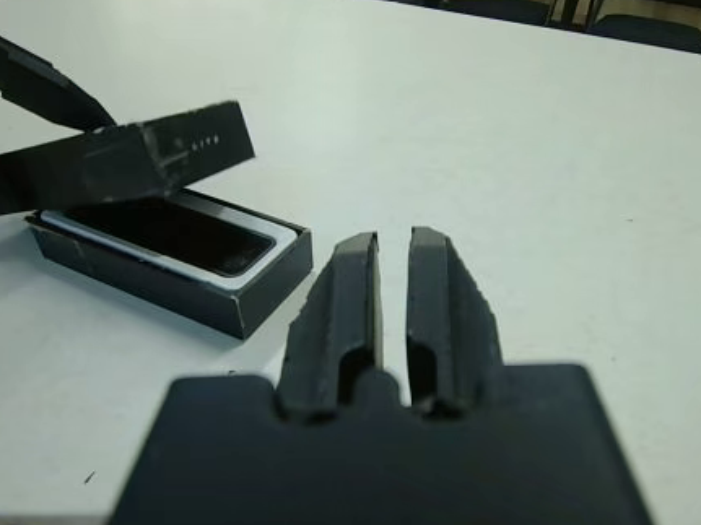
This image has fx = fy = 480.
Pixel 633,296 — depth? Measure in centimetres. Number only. 19.9
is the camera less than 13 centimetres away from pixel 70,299 no
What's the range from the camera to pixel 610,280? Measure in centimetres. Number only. 20.8
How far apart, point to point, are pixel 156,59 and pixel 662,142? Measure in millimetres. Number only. 402
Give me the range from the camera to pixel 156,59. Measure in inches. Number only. 16.6
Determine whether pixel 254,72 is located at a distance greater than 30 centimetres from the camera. yes
